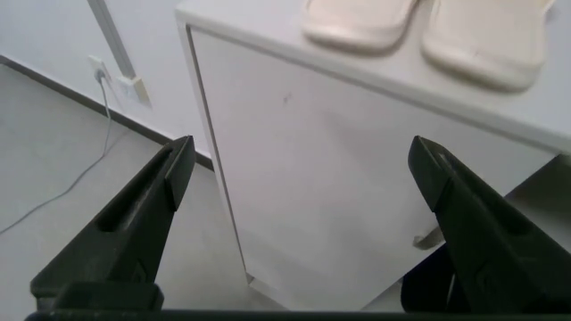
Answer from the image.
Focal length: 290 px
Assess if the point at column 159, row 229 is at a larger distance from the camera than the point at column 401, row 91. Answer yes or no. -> No.
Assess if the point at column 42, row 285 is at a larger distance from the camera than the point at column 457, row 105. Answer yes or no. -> No.
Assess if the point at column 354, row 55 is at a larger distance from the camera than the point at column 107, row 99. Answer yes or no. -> No.
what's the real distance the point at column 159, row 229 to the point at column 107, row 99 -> About 1.328 metres.
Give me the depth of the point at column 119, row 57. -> About 0.926 metres.
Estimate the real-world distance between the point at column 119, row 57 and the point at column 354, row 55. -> About 0.933 metres.
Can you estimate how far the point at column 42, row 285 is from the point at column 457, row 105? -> About 0.239 metres.
